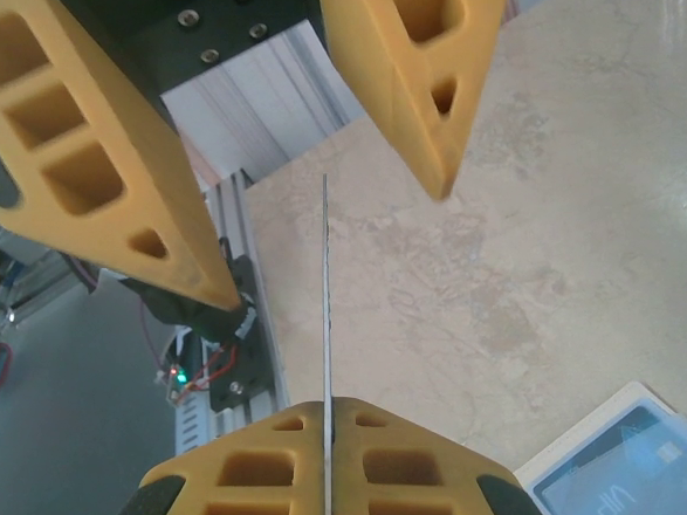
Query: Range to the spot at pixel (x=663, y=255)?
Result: ~13.7 in
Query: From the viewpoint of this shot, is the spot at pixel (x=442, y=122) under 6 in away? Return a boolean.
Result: true
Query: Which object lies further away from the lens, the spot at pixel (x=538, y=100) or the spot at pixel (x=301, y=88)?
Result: the spot at pixel (x=301, y=88)
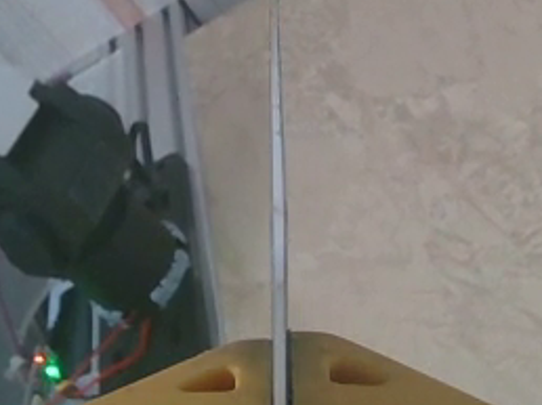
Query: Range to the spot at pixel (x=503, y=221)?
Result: ~16.8 in
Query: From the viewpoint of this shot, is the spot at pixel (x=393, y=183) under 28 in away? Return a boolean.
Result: true
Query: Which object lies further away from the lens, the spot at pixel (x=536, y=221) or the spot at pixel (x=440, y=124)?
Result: the spot at pixel (x=440, y=124)
